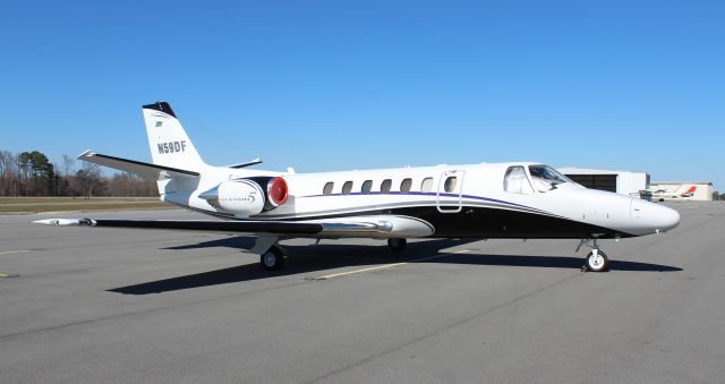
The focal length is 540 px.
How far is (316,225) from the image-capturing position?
1205 cm

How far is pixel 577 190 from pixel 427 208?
3.30 meters

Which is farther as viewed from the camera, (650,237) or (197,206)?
(650,237)

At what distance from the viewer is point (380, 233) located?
12812 mm

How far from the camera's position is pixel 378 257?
47.8 feet

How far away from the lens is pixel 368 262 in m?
13.7

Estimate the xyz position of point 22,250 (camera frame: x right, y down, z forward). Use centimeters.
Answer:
(-1048, 181, 1672)

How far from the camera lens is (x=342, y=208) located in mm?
14242

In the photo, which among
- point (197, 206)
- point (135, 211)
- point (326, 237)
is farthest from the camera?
point (135, 211)

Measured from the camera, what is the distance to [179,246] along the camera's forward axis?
60.5 ft

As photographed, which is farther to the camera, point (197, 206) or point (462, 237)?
point (197, 206)

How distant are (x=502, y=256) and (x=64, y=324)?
10.8 metres

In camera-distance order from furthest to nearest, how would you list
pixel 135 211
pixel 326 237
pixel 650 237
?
1. pixel 135 211
2. pixel 650 237
3. pixel 326 237

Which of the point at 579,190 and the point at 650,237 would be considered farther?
the point at 650,237

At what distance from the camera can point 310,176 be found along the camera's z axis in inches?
618

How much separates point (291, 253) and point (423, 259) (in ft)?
13.8

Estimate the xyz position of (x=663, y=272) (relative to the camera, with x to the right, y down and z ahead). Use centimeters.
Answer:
(644, 172, 1162)

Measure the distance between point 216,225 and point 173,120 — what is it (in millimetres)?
8738

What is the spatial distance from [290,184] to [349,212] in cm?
253

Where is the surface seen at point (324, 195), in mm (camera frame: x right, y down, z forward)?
(-1036, 93, 14828)

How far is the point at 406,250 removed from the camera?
16094mm

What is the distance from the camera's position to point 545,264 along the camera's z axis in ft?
42.5

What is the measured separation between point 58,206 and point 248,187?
49.1 metres
